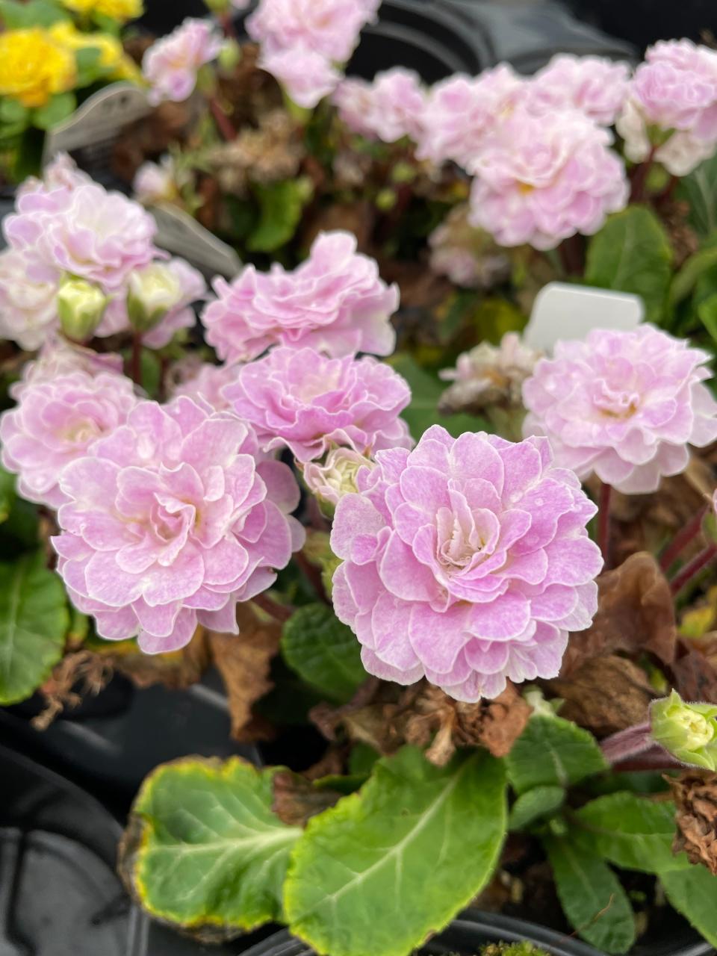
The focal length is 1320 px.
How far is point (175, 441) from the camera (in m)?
0.187
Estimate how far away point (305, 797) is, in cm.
22.1
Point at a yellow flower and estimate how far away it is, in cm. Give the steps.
Location: (99, 43)
Edges: (54, 25), (139, 72)
Size in the image = √((139 - 54)² + (72 - 25)²) = 97 px
Actual size ≈ 2.4 cm
Distance from the camera = focal length × actual size / size in the image = 1320 × 2.4 / 97 = 32.7 cm
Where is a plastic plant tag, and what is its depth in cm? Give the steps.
Location: (579, 314)
Edges: (529, 321), (644, 303)
Size in the image = √((644 - 529)² + (321 - 303)²) = 116 px
Actual size ≈ 2.1 cm
Distance from the camera = focal length × actual size / size in the image = 1320 × 2.1 / 116 = 23.9 cm
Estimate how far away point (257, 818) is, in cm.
22.4
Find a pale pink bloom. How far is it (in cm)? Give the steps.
Location: (464, 563)
Edges: (338, 617), (594, 508)
Size in the image = √((594 - 338)² + (617 - 508)²) = 278 px
Actual size ≈ 3.6 cm
Distance from the camera = focal length × actual size / size in the image = 1320 × 3.6 / 278 = 17.1 cm
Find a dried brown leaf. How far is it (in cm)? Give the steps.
Location: (246, 669)
Edges: (244, 742), (246, 604)
Size in the image = √((246 - 244)² + (742 - 604)²) = 138 px
Actual size ≈ 2.4 cm
Distance from the camera = focal length × actual size / size in the image = 1320 × 2.4 / 138 = 23.0 cm
